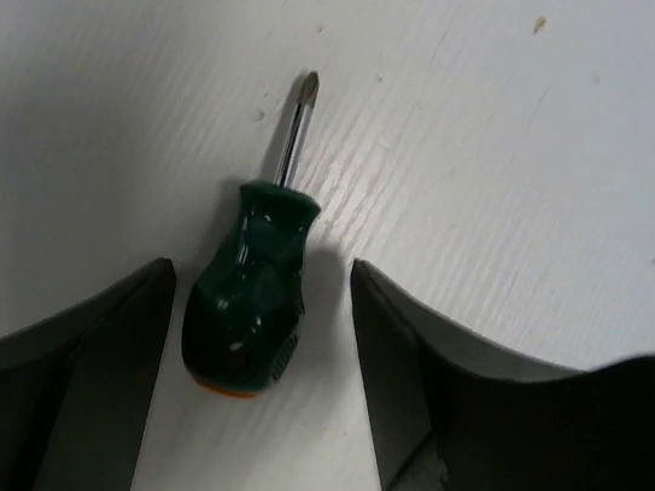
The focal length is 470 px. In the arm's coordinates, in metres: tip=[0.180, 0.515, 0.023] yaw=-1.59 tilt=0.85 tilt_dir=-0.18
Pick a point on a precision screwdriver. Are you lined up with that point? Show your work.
Precision screwdriver: pixel (245, 310)
Going straight down, the gripper lands at: (261, 270)
Offset right in the image ≈ -0.008 m
Offset up in the image ≈ -0.006 m
Image right, in the arm's axes = (cos(yaw), sin(yaw)) = (cos(-1.59), sin(-1.59)) = (-0.019, -1.000)
Image up, in the arm's axes = (-sin(yaw), cos(yaw)) = (1.000, -0.019)
Move = offset right × image right + offset up × image up = -0.008 × (-0.019, -1.000) + (-0.006) × (1.000, -0.019) = (-0.006, 0.008) m
Target = tip + move = (0.180, 0.515) + (-0.006, 0.008) = (0.174, 0.523) m
Distance to move = √((-0.006)² + 0.008²) = 0.010 m
Lined up (within 0.02 m)? 0.010 < 0.02, so yes
